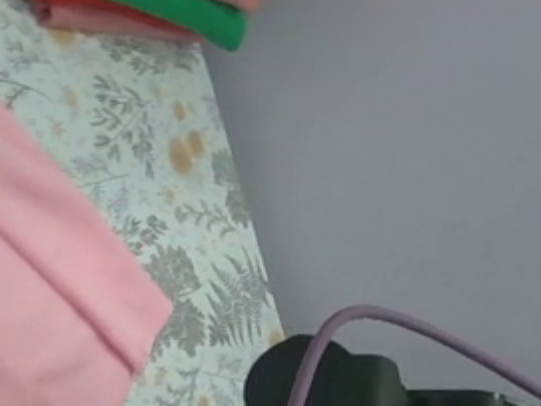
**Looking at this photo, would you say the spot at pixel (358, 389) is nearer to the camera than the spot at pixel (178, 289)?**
Yes

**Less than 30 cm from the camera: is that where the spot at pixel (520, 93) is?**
No

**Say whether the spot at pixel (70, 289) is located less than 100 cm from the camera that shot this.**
Yes

